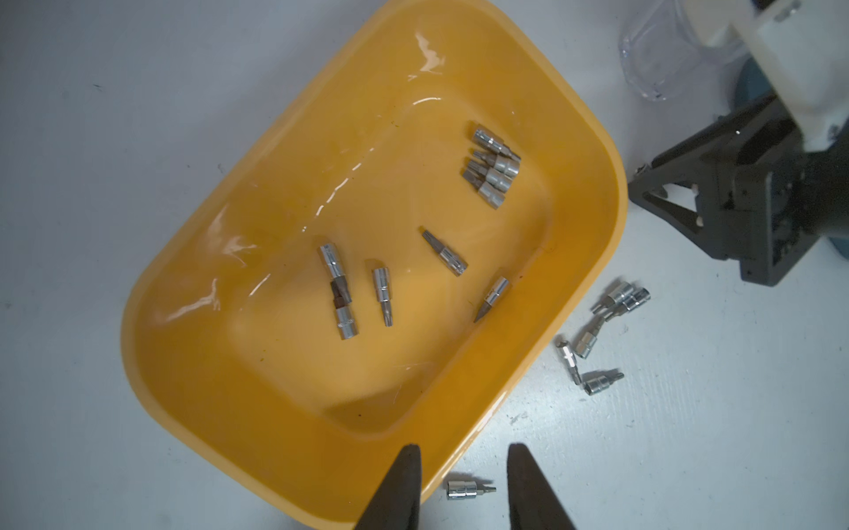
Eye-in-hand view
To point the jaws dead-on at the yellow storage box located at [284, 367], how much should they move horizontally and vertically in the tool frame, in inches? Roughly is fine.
The in-plane displacement from the gripper axis to the yellow storage box located at [284, 367] amounts to 4 inches left and 2 inches down.
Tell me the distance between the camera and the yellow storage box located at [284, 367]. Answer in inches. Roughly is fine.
Somewhere near 8 inches.
